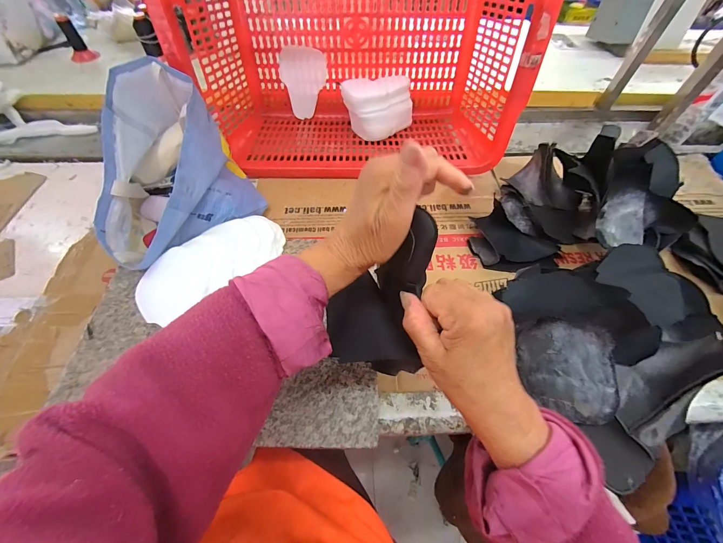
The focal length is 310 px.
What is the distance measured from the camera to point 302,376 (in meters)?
0.382

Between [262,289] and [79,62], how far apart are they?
1044mm

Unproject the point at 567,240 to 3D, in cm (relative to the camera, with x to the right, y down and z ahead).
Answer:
(36.0, -5.4, 53.6)

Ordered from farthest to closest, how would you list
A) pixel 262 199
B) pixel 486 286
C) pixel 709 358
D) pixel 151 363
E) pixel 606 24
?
pixel 606 24 → pixel 262 199 → pixel 486 286 → pixel 709 358 → pixel 151 363

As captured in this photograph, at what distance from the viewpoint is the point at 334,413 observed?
0.360 metres

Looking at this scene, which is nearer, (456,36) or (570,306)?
(570,306)

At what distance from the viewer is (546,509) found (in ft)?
0.622

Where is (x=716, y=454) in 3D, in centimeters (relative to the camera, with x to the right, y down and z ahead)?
(58.1, 29.9, 50.0)

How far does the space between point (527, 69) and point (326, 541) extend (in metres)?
0.750

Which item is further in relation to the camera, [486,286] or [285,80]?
[285,80]

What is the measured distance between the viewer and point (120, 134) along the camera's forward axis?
17.77 inches

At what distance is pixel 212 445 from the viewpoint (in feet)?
0.662

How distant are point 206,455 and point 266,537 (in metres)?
0.319

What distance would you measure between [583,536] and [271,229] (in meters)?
0.451

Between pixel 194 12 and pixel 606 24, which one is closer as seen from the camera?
pixel 194 12

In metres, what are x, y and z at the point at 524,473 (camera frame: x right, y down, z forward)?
(0.105, 0.130, 0.197)

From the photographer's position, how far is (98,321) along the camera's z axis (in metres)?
0.410

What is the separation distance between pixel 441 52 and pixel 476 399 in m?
0.730

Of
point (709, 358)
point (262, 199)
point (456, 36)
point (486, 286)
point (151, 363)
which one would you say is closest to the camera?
point (151, 363)

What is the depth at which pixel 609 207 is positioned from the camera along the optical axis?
1.472 ft

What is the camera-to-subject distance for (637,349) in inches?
14.10

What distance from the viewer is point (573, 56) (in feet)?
3.204

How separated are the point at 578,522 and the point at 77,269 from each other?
2.189 ft
